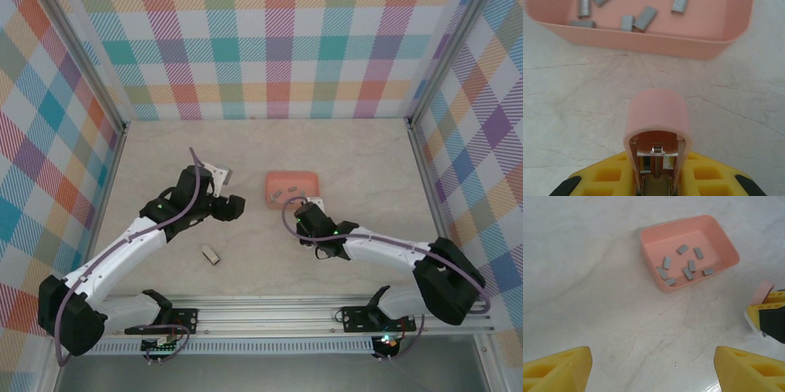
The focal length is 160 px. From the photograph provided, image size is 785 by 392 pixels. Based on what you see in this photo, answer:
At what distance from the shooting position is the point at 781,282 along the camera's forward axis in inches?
15.14

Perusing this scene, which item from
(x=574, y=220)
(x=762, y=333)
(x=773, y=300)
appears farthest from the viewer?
(x=574, y=220)

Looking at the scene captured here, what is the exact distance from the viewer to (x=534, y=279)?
274mm

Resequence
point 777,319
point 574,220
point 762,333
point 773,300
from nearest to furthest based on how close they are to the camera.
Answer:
point 777,319
point 773,300
point 762,333
point 574,220

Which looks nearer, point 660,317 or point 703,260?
point 660,317

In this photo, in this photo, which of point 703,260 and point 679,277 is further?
point 703,260

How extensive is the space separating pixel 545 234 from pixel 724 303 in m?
0.380

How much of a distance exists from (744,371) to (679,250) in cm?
31.0

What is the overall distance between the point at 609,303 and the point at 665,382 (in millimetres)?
162

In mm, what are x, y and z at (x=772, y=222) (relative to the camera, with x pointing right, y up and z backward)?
(346, 206, -455)

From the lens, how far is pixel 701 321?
0.309 meters

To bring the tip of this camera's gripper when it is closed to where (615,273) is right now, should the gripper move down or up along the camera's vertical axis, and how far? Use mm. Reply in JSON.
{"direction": "up", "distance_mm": 76}

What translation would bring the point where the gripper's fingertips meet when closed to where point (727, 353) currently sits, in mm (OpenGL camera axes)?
(37, 6, 14)

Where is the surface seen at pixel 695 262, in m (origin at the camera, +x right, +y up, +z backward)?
(0.095, 0.070, -0.351)

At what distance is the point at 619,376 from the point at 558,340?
0.112 meters

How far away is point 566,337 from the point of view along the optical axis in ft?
0.832

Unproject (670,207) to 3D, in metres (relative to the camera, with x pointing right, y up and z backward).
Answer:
(0.047, 0.214, -0.395)

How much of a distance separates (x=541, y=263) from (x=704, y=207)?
400 millimetres

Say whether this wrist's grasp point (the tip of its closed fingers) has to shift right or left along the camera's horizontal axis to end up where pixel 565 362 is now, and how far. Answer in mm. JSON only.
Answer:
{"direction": "left", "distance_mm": 39}

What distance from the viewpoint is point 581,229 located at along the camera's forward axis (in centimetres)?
32.5

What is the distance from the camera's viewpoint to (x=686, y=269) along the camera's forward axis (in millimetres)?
333

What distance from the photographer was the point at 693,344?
29.0cm

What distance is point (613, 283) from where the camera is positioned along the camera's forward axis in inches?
11.80

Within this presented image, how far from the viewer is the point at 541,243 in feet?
0.979

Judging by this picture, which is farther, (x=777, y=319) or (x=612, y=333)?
(x=612, y=333)

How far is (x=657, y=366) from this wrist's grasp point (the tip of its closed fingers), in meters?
0.193

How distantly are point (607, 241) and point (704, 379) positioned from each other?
31.7 centimetres
